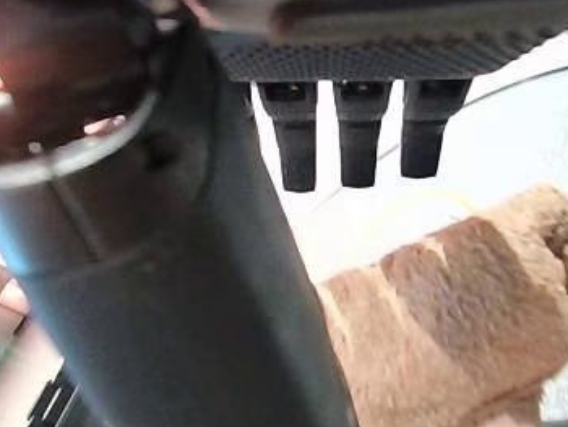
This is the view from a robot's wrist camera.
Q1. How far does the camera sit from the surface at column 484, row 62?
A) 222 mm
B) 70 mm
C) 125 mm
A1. B

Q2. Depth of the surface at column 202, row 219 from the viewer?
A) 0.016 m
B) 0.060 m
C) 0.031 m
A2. B

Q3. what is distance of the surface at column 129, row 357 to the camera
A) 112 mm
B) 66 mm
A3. B

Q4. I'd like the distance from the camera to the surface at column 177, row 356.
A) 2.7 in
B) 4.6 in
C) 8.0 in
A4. A

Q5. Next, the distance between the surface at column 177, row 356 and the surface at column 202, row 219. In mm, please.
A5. 20 mm

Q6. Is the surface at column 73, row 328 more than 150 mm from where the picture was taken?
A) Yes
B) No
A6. B

